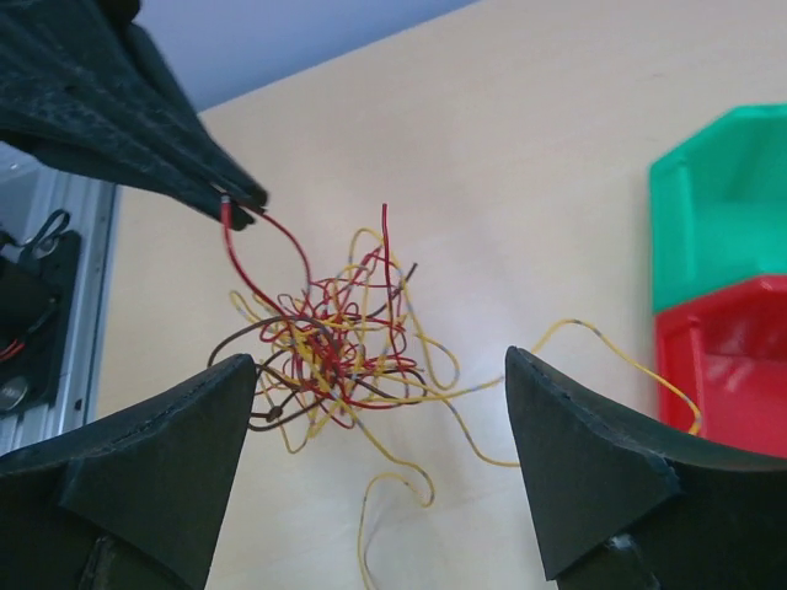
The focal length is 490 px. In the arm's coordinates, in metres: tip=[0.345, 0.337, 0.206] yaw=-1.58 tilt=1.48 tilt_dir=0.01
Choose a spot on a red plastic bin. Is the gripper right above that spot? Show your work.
Red plastic bin: at (722, 341)
Going straight down, the gripper lands at: (451, 493)
Error right in the image ≈ 0.165 m
Error up in the image ≈ 0.067 m
Image right, in the arm's axes = (cos(yaw), sin(yaw)) = (cos(-1.58), sin(-1.58)) = (-0.009, -1.000)
Image up, in the arm's axes = (-sin(yaw), cos(yaw)) = (1.000, -0.009)
Move = error right × image right + error up × image up = 0.165 × (-0.009, -1.000) + 0.067 × (1.000, -0.009) = (0.066, -0.166) m
Goal = tip + move = (0.345, 0.337) + (0.066, -0.166) = (0.411, 0.171) m
Length of the move = √(0.066² + (-0.166)²) = 0.179 m
Lined up (within 0.02 m)? 0.179 ≥ 0.02, so no
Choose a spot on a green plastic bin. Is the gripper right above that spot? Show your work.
Green plastic bin: at (719, 184)
Going straight down, the gripper lands at: (451, 493)
Error right in the image ≈ 0.202 m
Error up in the image ≈ 0.180 m
Image right, in the arm's axes = (cos(yaw), sin(yaw)) = (cos(-1.58), sin(-1.58)) = (-0.009, -1.000)
Image up, in the arm's axes = (-sin(yaw), cos(yaw)) = (1.000, -0.009)
Move = error right × image right + error up × image up = 0.202 × (-0.009, -1.000) + 0.180 × (1.000, -0.009) = (0.178, -0.204) m
Goal = tip + move = (0.345, 0.337) + (0.178, -0.204) = (0.523, 0.133) m
Length of the move = √(0.178² + (-0.204)²) = 0.271 m
Lined up (within 0.02 m)? 0.271 ≥ 0.02, so no
